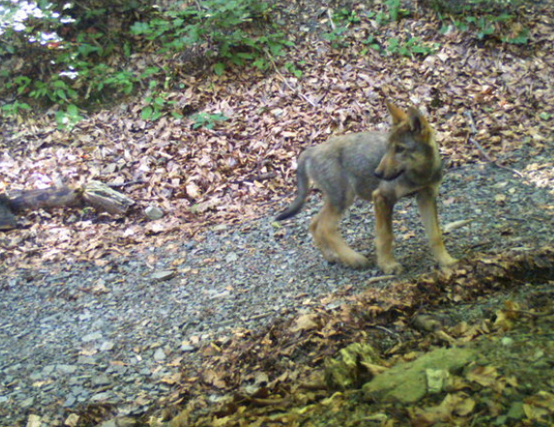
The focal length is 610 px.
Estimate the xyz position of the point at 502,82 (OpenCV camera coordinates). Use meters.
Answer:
(3.19, -1.86, 8.52)

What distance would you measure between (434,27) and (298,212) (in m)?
5.08

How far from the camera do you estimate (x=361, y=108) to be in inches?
322

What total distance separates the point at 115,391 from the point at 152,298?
1.33m

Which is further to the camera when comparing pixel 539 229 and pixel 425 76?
pixel 425 76

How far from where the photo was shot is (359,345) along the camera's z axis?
148 inches

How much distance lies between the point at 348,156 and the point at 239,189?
2.24m

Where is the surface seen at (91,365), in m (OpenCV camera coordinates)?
(-1.35, 1.10, 4.46)

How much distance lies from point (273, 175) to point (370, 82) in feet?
7.62

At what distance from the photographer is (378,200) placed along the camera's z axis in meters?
5.09

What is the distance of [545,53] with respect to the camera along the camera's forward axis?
29.2 ft

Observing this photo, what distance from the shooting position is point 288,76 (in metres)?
8.91

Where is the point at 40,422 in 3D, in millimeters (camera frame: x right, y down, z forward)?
(-1488, 1309, 3872)

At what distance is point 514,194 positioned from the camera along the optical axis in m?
6.04

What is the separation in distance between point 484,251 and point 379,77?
4355mm

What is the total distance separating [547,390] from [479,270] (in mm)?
1852

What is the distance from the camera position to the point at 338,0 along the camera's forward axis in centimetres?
1001

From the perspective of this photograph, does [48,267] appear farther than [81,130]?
No

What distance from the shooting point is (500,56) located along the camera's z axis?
8905mm

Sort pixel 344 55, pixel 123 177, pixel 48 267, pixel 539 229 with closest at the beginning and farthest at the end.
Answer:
pixel 539 229, pixel 48 267, pixel 123 177, pixel 344 55

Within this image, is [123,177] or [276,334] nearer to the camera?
[276,334]

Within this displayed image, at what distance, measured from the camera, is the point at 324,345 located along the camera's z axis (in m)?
4.11

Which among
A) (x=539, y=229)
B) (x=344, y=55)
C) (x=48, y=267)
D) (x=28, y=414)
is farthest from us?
(x=344, y=55)
